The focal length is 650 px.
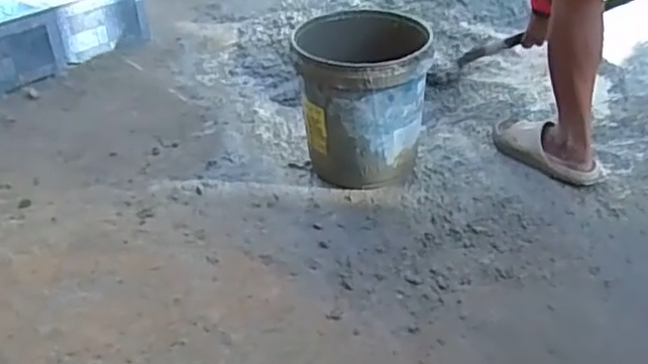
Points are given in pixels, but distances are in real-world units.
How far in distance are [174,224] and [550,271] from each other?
775mm

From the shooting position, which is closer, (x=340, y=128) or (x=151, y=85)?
(x=340, y=128)

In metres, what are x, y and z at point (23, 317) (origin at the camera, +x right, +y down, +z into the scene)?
(-0.496, 0.222, 1.119)

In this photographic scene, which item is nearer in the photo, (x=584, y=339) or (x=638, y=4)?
(x=584, y=339)

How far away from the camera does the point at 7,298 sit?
45.69 inches

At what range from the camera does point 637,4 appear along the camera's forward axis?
224.9 cm

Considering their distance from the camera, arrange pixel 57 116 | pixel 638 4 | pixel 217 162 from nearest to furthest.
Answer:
1. pixel 217 162
2. pixel 57 116
3. pixel 638 4

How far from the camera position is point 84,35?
6.581 ft

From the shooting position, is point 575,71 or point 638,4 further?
point 638,4

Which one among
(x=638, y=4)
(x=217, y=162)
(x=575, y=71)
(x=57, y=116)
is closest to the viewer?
(x=575, y=71)

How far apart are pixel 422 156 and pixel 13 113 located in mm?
1106

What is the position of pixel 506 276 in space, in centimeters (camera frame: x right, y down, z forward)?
(35.3, 18.1, 125.7)

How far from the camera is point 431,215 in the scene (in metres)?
1.398

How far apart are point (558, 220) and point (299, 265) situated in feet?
1.849

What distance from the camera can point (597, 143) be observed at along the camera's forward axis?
1.628 m

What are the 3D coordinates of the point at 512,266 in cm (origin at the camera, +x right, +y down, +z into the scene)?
(37.0, 16.4, 127.5)

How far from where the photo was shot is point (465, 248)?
1316mm

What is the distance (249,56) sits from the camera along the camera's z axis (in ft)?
6.636

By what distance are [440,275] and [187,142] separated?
0.770m

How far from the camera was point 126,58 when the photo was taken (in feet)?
6.717

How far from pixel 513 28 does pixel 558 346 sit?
1441 mm

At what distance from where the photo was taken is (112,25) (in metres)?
2.066

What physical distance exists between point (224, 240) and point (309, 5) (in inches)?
48.76
